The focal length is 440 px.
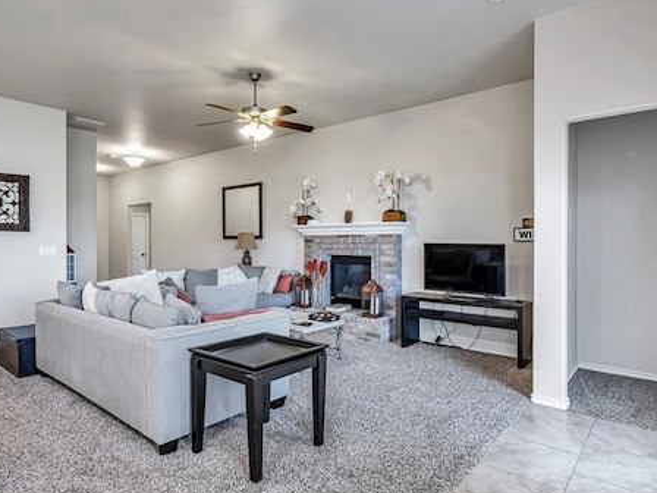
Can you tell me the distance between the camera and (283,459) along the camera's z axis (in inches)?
97.9

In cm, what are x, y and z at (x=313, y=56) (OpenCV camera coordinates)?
(-13, -172, 399)

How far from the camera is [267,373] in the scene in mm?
2283

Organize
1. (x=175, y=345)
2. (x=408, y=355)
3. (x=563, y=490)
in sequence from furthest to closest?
(x=408, y=355), (x=175, y=345), (x=563, y=490)

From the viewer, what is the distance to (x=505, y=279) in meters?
4.59

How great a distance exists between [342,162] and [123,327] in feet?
13.2

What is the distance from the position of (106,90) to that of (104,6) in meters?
1.94

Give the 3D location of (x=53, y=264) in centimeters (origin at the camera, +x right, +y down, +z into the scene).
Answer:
(-340, 22, 573)

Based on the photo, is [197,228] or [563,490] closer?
[563,490]

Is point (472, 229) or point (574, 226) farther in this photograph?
point (472, 229)

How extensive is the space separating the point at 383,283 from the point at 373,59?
266 cm

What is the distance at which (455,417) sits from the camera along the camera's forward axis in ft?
9.95

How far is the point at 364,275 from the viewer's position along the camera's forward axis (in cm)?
591

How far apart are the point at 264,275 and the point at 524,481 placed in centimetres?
499

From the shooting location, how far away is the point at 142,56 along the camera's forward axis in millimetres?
4048

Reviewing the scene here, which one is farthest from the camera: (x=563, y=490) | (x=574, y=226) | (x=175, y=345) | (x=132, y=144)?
(x=132, y=144)

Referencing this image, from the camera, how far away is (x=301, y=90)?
15.9 ft

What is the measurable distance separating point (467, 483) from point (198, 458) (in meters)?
1.46

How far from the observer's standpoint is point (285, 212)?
7008 millimetres

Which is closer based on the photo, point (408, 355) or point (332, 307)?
point (408, 355)

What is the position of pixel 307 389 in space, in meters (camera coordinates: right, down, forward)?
(-0.16, 1.16, 3.64)

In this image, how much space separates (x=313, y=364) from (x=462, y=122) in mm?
3595

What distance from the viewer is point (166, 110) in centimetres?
566
